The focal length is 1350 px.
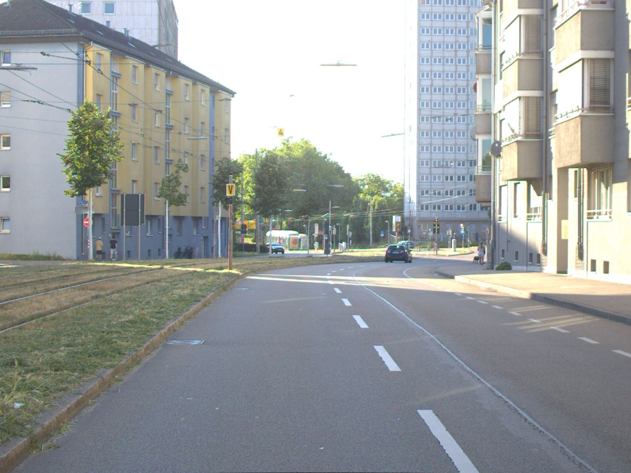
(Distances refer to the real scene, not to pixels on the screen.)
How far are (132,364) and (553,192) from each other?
33999mm

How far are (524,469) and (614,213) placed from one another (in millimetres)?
29686

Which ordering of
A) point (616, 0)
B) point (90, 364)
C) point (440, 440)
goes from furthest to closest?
1. point (616, 0)
2. point (90, 364)
3. point (440, 440)

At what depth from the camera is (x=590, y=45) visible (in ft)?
116

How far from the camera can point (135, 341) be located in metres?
16.4

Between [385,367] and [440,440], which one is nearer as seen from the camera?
[440,440]

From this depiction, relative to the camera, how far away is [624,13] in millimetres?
34985

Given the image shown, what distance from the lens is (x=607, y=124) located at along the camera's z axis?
35.0 meters

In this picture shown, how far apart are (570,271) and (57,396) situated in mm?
33300

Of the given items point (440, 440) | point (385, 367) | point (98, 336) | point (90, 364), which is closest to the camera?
point (440, 440)

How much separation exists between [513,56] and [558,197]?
41.3ft

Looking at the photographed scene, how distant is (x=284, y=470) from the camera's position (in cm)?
850

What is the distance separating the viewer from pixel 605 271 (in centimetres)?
3783

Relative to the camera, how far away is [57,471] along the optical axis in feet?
28.0

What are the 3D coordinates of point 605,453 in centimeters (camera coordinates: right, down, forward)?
(196, 146, 917)

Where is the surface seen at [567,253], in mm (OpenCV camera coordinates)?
(8033, 534, 43024)

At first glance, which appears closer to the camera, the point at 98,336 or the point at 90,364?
the point at 90,364

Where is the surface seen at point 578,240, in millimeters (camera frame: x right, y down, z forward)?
(8339, 120, 42869)

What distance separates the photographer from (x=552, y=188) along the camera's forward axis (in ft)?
152

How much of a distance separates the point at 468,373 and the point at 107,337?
485cm

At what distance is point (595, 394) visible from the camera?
1252 centimetres

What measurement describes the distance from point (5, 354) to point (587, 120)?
2351cm

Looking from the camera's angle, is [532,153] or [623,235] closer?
[623,235]
